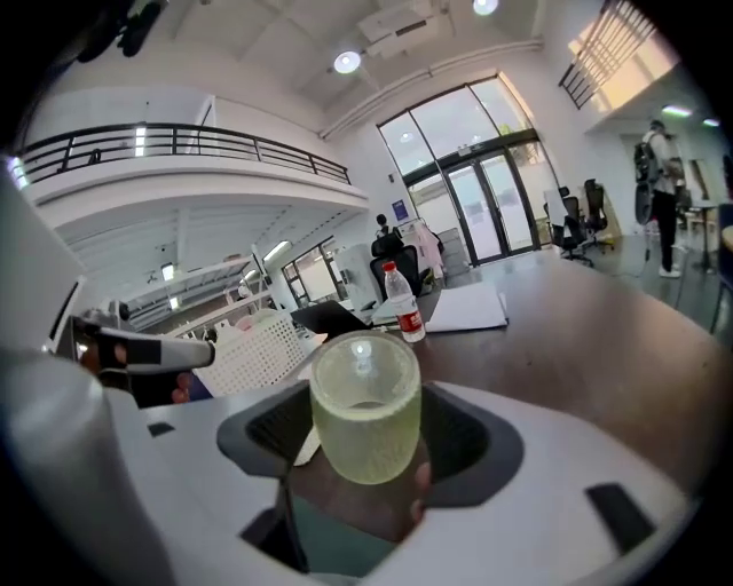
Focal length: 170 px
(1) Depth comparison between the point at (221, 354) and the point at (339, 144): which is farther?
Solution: It would be the point at (339, 144).
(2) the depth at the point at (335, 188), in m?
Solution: About 2.89m.
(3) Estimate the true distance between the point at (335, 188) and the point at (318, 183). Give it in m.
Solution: About 0.43m.
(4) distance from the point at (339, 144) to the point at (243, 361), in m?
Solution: I get 5.33m.
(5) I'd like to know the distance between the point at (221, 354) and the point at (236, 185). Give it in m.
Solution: Approximately 2.11m.
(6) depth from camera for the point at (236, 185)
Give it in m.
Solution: It's roughly 1.47m from the lens.
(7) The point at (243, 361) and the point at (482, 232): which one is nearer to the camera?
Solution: Closer: the point at (243, 361)
